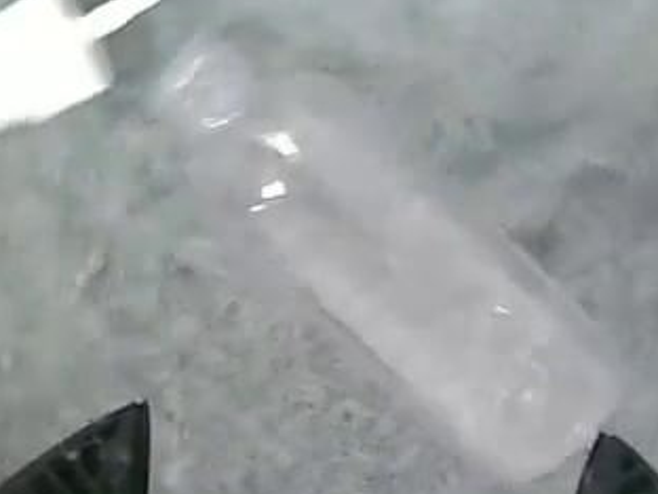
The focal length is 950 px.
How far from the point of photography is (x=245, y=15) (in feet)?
0.674

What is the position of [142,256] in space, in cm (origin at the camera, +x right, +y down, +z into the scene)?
(-4.4, 0.2, 22.0)

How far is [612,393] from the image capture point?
24.7 centimetres

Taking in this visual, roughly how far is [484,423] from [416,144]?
0.249 ft

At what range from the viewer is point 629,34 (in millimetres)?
218

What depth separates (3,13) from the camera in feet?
0.616

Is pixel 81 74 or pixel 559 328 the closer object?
pixel 81 74

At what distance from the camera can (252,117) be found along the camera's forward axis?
0.212 m

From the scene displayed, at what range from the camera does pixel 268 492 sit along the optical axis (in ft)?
0.805

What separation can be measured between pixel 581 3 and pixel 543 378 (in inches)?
3.56

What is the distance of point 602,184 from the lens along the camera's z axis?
0.228 meters

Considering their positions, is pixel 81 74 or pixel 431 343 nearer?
pixel 81 74

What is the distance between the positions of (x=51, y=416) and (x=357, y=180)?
0.096 m

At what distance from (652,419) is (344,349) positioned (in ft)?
0.272

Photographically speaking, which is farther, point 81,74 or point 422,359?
point 422,359

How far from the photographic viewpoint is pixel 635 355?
0.244 metres

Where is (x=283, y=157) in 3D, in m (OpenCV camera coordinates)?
(-0.010, -0.020, 0.216)

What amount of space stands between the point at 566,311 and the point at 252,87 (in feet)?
0.310

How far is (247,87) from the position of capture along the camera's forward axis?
0.210 m

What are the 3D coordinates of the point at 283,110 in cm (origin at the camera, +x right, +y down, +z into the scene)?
(-1.0, -3.0, 21.3)

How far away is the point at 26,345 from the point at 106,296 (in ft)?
0.077
